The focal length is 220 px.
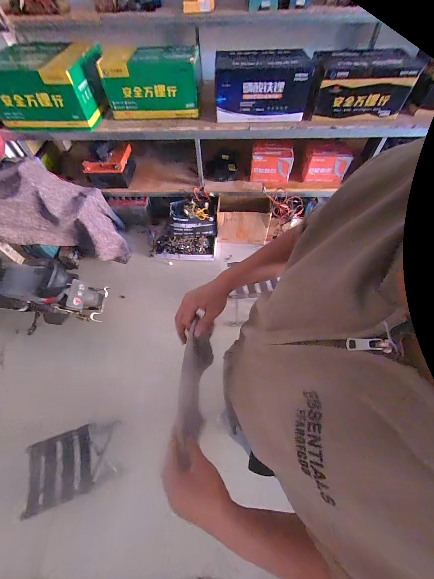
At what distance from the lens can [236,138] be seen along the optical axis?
56.64 inches

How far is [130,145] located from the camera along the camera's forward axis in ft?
5.44

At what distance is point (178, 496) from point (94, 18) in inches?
78.38

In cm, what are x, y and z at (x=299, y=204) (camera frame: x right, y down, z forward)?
(64.5, -67.1, 172.6)

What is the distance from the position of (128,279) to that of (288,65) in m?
1.88

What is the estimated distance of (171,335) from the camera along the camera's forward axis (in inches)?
88.25

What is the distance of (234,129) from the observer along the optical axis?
1381 millimetres

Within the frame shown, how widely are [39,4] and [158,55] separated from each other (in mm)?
752

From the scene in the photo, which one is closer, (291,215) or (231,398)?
(231,398)

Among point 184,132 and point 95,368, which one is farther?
point 95,368

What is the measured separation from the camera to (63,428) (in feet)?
5.98

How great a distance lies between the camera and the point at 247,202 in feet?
5.71

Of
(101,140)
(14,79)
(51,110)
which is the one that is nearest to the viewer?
(14,79)

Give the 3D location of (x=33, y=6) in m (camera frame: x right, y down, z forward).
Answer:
(-1.018, -1.572, 1.221)

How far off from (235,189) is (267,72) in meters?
0.71

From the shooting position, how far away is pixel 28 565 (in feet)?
3.42

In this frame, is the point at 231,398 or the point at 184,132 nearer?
the point at 231,398

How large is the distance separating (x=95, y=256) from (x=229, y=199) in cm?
121.6

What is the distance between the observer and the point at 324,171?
1584 mm

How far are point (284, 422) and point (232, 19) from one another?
160.5cm

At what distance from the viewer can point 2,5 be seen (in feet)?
3.77

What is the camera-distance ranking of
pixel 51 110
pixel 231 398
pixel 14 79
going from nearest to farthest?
1. pixel 231 398
2. pixel 14 79
3. pixel 51 110

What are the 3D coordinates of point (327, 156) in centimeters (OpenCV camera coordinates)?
(76.0, -91.3, 150.7)
